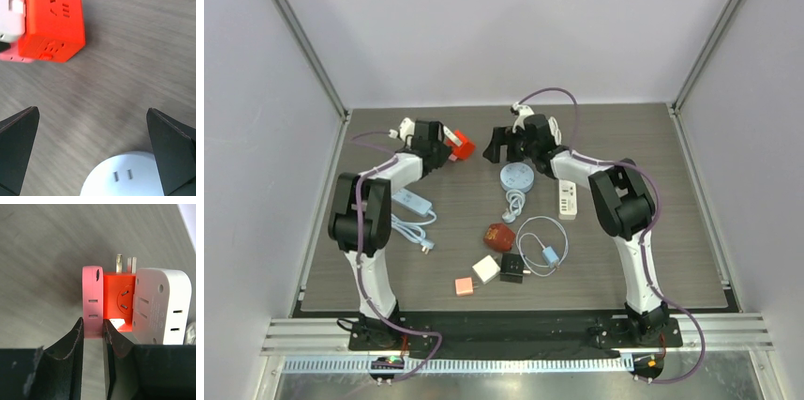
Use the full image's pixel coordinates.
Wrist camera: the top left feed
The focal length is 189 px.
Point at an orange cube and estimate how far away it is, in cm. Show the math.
Location: (52, 22)
Endpoints: (26, 18), (84, 28)
Apparent size = sqrt((84 - 26)**2 + (28 - 18)**2) = 59 px
Real size ~ 6.1 cm
Distance from the camera = focal length * real size / apparent size = 189 * 6.1 / 59 = 19.5 cm
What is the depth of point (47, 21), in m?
0.184
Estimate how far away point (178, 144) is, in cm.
9.4
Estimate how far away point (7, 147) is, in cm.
9.8
